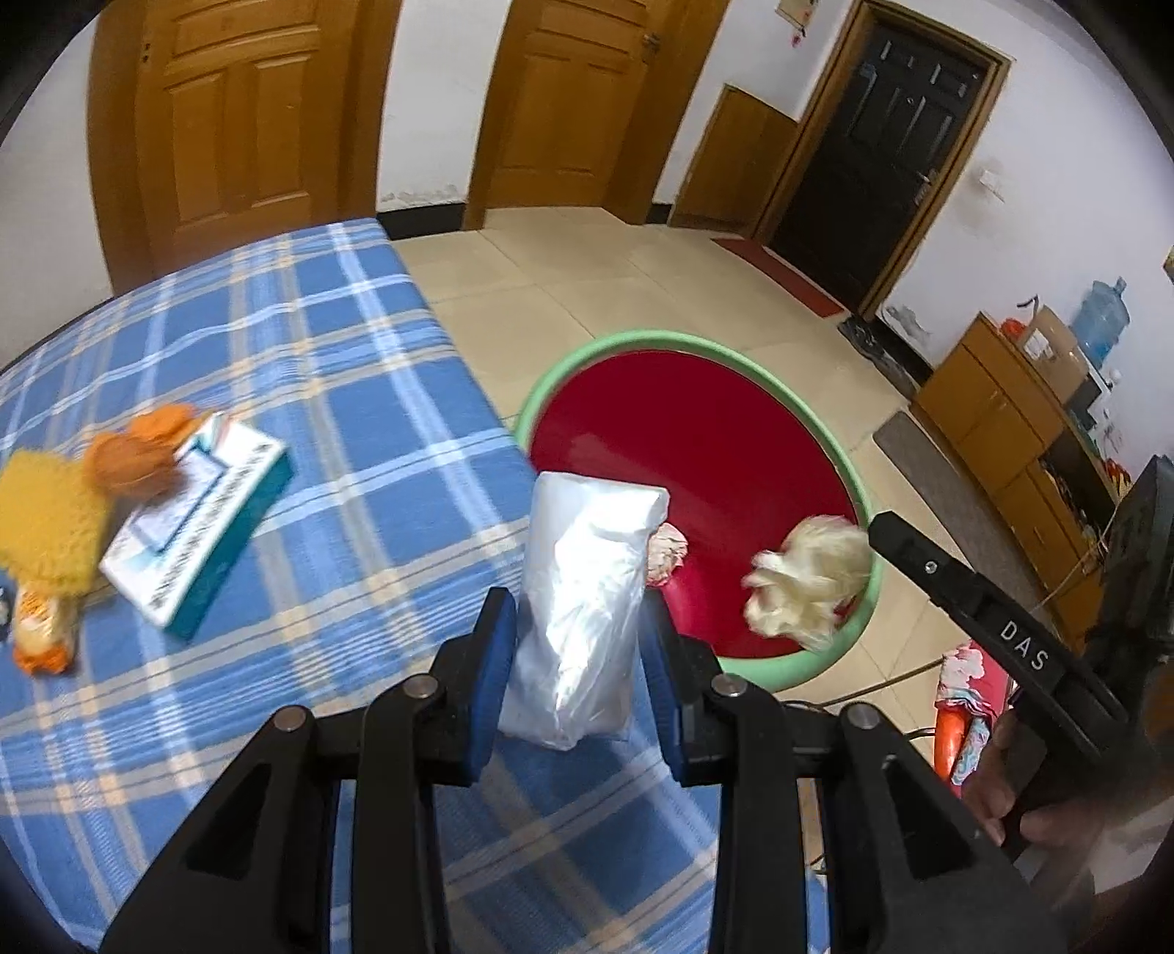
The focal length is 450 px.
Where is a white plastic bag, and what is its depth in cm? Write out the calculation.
Pixel: (594, 529)
Opposite edges: (522, 605), (638, 623)
Apparent span = √((638 − 522)² + (623 − 605)²) = 117 px
True span ≈ 2.7 cm
Distance = focal length × true span / apparent span = 450 × 2.7 / 117 = 10.4 cm
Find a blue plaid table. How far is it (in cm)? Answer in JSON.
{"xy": [293, 330], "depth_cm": 21.0}
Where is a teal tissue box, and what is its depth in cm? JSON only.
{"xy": [197, 529], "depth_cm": 11.9}
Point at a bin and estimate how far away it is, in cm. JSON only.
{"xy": [587, 352], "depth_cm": 28.1}
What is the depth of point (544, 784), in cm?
12.3
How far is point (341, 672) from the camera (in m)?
0.127
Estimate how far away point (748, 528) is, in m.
0.389
